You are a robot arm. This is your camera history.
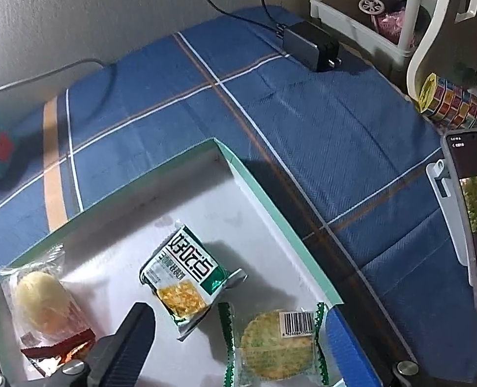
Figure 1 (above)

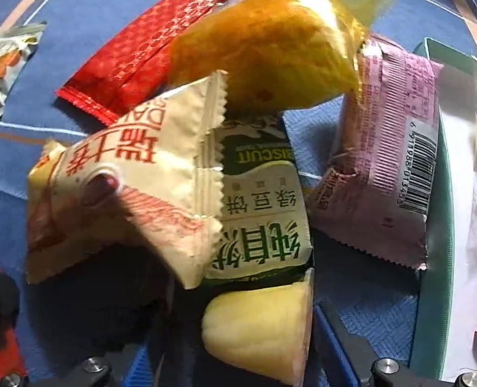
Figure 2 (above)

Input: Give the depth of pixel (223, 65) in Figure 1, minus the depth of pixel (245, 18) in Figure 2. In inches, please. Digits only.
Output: 11.2
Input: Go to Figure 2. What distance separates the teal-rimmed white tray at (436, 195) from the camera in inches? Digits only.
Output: 4.6
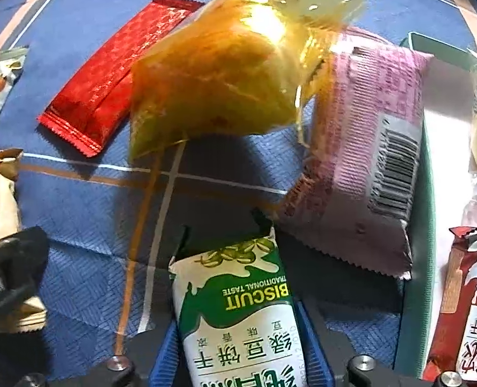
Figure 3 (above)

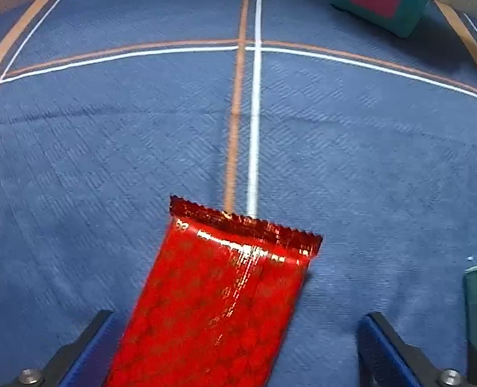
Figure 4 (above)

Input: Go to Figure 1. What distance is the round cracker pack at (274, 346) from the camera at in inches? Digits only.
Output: 7.2
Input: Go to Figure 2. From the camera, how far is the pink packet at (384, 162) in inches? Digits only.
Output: 4.1
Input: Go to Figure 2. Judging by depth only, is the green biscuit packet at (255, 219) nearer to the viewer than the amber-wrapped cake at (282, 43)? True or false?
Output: False
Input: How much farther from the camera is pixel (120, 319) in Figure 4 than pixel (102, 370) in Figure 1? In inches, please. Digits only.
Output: 1.5
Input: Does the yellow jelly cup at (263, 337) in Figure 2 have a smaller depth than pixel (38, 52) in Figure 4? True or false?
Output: True
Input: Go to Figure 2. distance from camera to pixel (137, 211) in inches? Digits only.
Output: 2.9
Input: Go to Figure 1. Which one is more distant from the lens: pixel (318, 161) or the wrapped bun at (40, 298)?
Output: pixel (318, 161)
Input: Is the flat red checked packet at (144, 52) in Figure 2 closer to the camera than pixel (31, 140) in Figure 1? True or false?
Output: True
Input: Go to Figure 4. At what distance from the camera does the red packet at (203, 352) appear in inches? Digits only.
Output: 3.7
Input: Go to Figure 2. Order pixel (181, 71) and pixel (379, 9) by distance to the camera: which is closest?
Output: pixel (379, 9)
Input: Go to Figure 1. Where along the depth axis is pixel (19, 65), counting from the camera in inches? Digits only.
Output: 13.3
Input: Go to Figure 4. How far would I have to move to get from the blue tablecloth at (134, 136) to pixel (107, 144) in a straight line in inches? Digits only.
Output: 0.6
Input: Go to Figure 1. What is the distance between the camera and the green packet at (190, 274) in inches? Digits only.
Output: 8.3
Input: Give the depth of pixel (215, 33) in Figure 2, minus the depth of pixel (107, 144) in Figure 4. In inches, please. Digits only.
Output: -1.6
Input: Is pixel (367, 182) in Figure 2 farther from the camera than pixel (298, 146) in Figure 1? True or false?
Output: False
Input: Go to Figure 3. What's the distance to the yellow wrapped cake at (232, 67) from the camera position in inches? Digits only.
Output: 3.1
